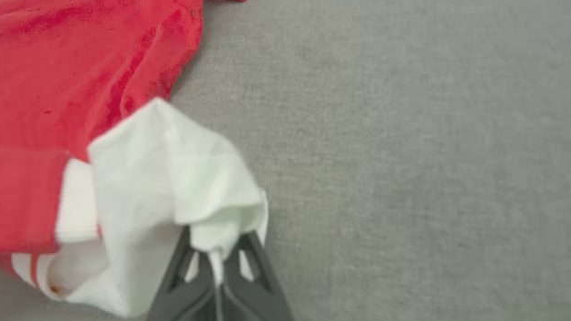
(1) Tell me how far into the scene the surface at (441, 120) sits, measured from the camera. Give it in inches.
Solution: I'd say 8.8 inches.
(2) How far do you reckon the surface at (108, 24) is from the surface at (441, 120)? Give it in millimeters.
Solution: Close to 207 millimeters.
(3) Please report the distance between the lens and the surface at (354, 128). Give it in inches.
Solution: Maybe 8.6 inches.
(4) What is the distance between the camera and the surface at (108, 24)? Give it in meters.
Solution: Depth: 0.279 meters.
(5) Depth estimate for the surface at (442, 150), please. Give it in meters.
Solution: Roughly 0.210 meters.
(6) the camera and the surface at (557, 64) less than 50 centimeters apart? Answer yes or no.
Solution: Yes.
